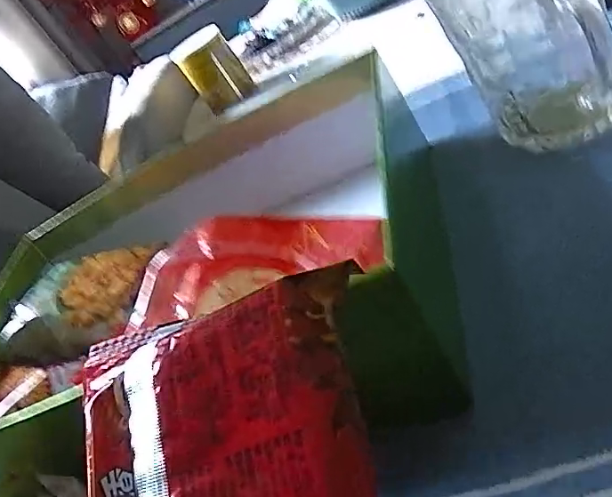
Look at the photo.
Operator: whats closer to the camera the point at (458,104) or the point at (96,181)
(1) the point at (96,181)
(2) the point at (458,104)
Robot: (2) the point at (458,104)
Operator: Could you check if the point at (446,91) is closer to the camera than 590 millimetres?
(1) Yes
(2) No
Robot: (1) Yes
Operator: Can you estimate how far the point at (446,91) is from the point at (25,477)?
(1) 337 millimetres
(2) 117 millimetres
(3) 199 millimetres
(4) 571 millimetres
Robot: (1) 337 millimetres
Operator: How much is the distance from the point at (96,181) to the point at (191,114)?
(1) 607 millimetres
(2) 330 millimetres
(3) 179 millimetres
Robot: (2) 330 millimetres
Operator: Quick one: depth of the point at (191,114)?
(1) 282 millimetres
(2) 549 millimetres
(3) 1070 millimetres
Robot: (3) 1070 millimetres
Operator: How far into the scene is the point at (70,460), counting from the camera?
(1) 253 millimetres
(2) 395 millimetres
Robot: (1) 253 millimetres
